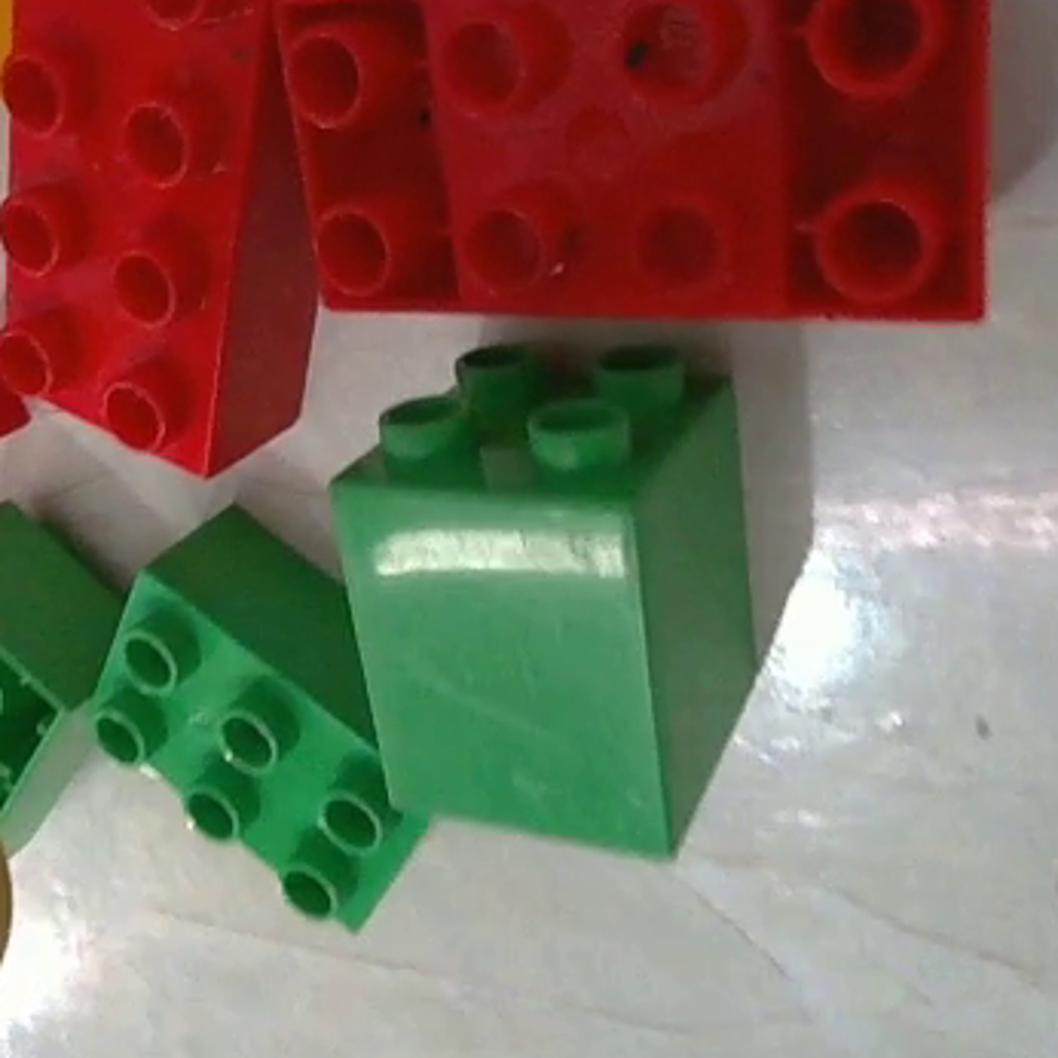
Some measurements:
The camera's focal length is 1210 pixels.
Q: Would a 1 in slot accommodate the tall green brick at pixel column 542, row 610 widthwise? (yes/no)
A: no
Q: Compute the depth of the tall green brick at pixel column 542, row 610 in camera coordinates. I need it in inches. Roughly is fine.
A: It's 4 in away.
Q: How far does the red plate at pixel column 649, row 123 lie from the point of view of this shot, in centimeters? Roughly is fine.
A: The red plate at pixel column 649, row 123 sits about 10 cm away.
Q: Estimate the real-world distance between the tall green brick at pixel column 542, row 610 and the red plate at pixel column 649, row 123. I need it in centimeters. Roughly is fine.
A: About 4 cm apart.
